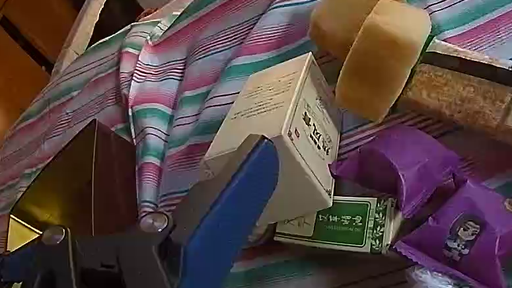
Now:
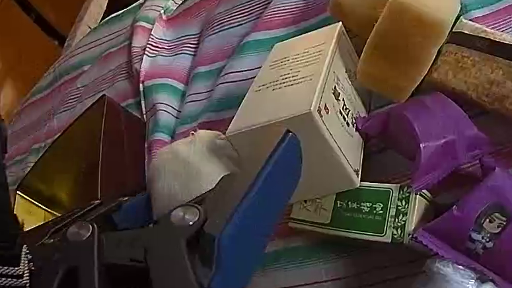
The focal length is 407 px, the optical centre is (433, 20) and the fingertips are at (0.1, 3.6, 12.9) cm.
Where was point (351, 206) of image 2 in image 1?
[332, 219]
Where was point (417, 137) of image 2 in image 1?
[392, 154]
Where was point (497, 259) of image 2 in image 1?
[473, 265]
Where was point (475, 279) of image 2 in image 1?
[452, 285]
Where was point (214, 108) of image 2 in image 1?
[200, 131]
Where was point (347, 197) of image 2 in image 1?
[328, 212]
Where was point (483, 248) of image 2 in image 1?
[459, 255]
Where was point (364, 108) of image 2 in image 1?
[336, 131]
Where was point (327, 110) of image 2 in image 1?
[298, 134]
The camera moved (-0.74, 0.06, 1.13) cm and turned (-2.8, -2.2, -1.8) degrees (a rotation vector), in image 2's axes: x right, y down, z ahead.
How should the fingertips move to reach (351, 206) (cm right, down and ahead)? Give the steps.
Same point in image 1: (332, 219)
Lens distortion: too large to triangulate
Depth by eye ~ 18.6 cm
Right of the camera ~ -4.1 cm
Down from the camera ~ 9.3 cm
From the fingertips = (right, down, depth) - fingertips = (-4.1, 9.3, 18.6) - (0.1, 3.6, 12.9) = (-4.2, 5.7, 5.7) cm
Between the fingers? no
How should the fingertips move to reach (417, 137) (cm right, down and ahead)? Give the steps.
Same point in image 1: (392, 154)
Lens distortion: too large to triangulate
Depth by eye ~ 19.1 cm
Right of the camera ~ -0.8 cm
Down from the camera ~ 5.7 cm
From the fingertips = (right, down, depth) - fingertips = (-0.8, 5.7, 19.1) - (0.1, 3.6, 12.9) = (-0.9, 2.1, 6.2) cm
Between the fingers? no
